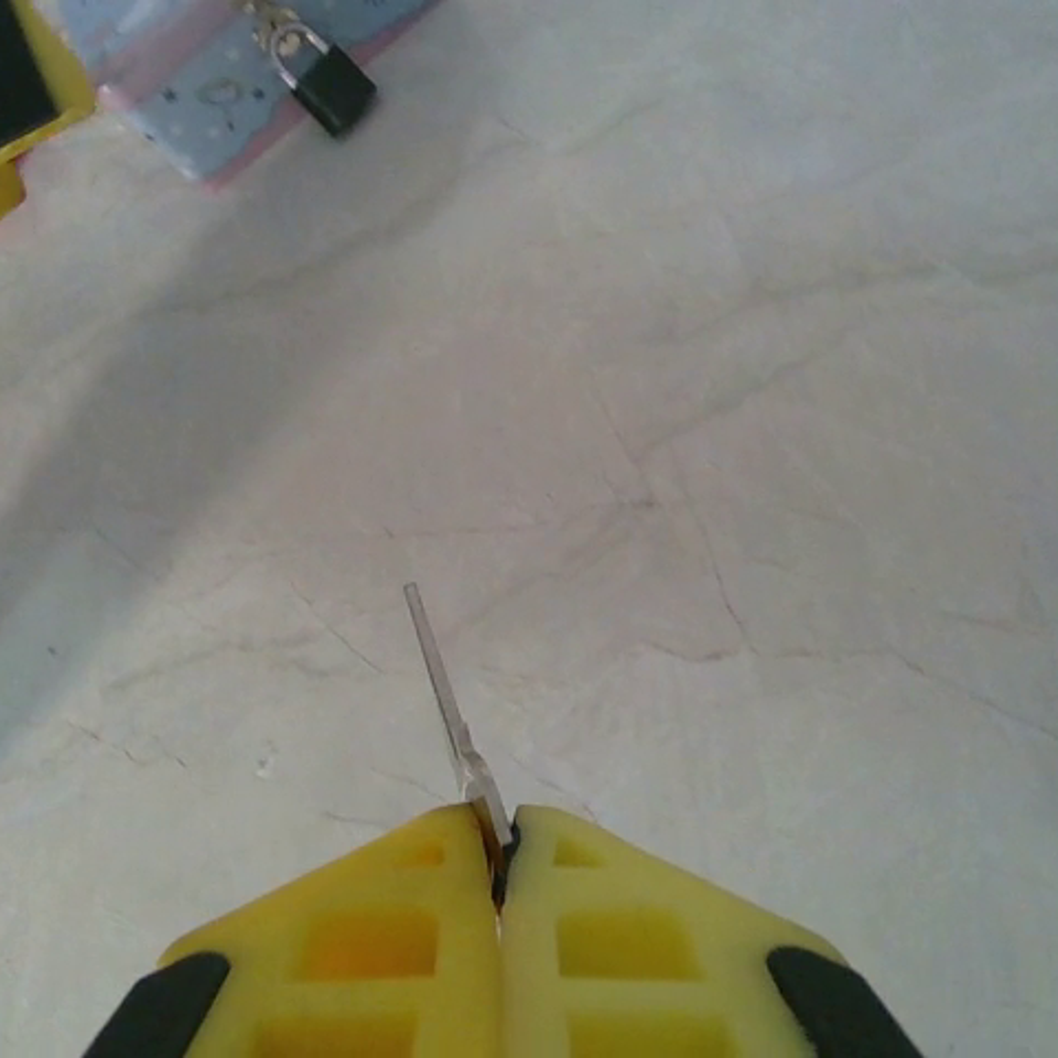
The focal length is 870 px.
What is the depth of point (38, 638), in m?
0.383
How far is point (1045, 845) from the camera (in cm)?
19.7
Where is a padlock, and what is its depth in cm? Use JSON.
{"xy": [331, 89], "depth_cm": 41.1}
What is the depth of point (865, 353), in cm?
26.2
